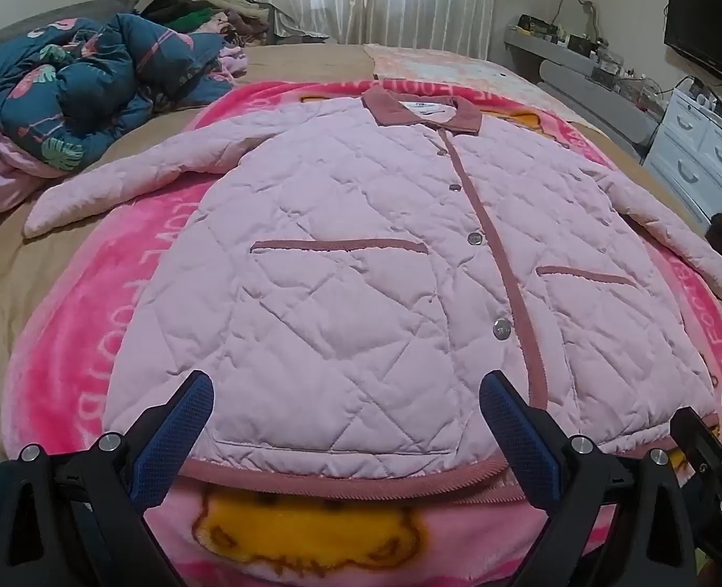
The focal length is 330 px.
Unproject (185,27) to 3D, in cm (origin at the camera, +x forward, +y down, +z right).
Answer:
(125.0, -160.7, -103.4)

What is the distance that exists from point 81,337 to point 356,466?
10.49 inches

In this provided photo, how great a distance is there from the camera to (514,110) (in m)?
0.640

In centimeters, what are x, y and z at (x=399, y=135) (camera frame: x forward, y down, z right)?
(44.5, -23.6, 6.0)

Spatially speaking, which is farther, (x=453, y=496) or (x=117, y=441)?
(x=453, y=496)

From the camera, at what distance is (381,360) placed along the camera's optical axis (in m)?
0.191

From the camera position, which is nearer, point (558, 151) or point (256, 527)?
point (256, 527)

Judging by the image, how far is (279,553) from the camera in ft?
0.511

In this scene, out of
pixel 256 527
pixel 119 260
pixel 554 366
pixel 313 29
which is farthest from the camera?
pixel 313 29

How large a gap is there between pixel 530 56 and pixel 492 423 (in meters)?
3.066

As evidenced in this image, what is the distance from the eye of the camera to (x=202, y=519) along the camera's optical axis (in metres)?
0.159

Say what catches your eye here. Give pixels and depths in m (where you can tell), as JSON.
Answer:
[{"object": "bright pink fleece blanket", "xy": [81, 351], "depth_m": 0.207}, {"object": "pink quilted jacket", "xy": [345, 267], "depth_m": 0.239}, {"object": "crumpled teal flamingo-print quilt", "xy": [70, 92]}]

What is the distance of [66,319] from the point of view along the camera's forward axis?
22.7cm

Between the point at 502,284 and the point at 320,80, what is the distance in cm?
84.7

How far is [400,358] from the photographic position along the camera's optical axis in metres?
0.194

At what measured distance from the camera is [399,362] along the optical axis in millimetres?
192

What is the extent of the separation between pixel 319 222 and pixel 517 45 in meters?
2.939

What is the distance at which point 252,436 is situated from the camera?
0.165 meters
